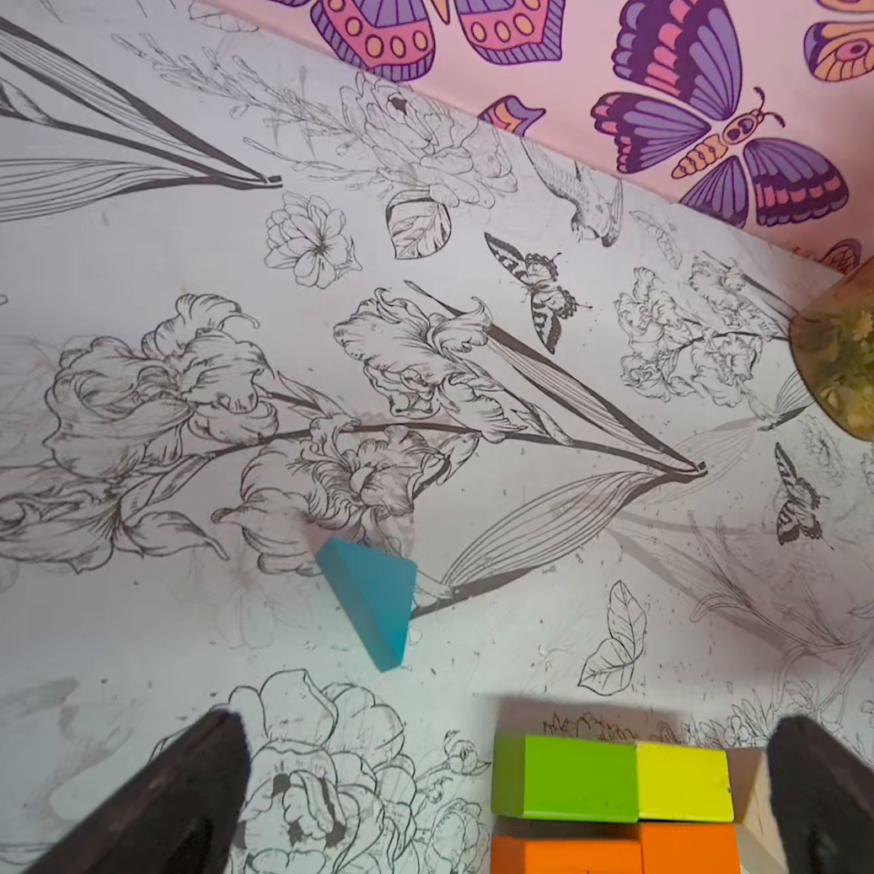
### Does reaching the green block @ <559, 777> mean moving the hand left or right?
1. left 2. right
2.

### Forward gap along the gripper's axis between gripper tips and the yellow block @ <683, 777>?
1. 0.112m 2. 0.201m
1.

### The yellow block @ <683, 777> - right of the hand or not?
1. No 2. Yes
2.

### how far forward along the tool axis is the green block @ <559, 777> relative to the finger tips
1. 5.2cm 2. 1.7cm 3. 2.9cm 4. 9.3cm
4.

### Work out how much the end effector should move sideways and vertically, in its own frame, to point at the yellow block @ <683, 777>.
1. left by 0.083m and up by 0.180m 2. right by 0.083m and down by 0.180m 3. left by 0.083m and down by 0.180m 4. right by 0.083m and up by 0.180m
2.

